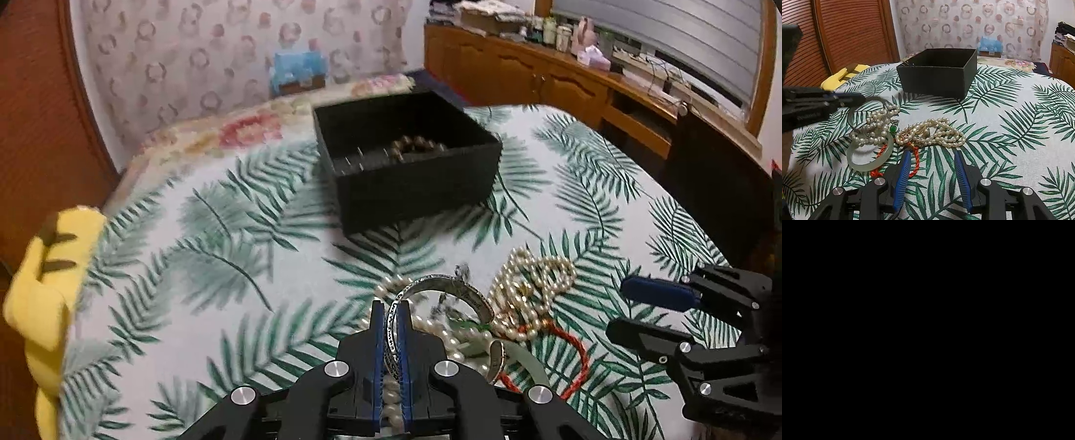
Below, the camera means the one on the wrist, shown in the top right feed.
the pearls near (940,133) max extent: 8.3 cm
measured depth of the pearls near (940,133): 17.7 cm
